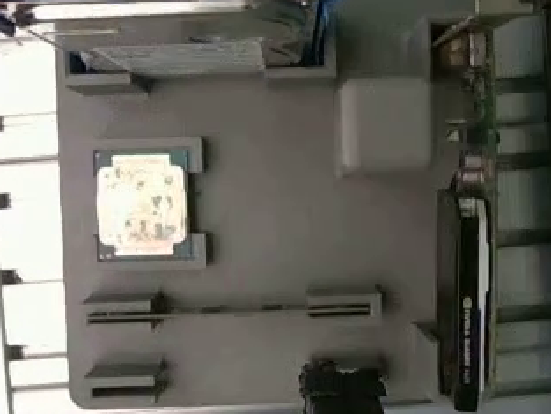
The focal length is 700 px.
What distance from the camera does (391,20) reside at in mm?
348

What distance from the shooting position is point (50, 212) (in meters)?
0.367

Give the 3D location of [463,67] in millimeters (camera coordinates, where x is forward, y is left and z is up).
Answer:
(289, -80, 59)

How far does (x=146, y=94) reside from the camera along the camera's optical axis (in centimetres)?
34.8

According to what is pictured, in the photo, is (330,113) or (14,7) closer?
(14,7)

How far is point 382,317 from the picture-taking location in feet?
1.168

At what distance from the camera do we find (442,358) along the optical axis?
0.315m

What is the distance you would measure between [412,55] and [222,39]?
4.96 inches

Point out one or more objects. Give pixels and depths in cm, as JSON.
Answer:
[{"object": "hard drive", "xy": [166, 18], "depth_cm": 21.4}, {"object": "tray", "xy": [270, 214], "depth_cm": 35.5}, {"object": "gpu", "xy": [469, 284], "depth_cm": 27.9}, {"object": "CPU", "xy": [143, 198], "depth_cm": 34.2}, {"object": "memory stick", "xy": [233, 310], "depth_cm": 34.5}]

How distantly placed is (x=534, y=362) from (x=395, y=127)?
0.208m

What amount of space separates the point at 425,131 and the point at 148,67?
142 mm

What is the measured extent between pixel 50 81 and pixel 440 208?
0.687 feet

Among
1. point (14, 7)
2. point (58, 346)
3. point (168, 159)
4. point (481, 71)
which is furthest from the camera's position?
point (58, 346)

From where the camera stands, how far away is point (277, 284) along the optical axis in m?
0.357

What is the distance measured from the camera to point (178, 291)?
0.359 m

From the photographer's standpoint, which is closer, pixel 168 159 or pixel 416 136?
pixel 416 136

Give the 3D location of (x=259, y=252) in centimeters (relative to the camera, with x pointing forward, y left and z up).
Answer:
(35.6, 0.8, -2.3)

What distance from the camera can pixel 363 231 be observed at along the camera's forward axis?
35.4cm
